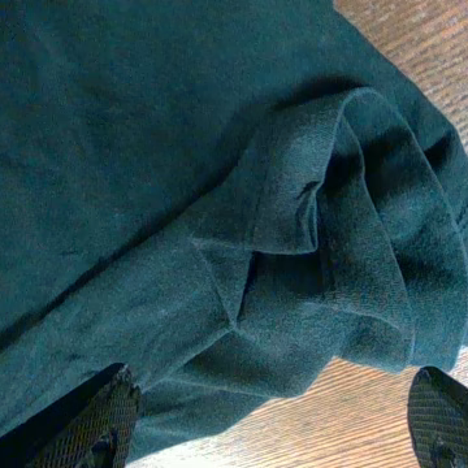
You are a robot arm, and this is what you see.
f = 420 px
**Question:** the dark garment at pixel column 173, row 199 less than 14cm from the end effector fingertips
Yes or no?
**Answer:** yes

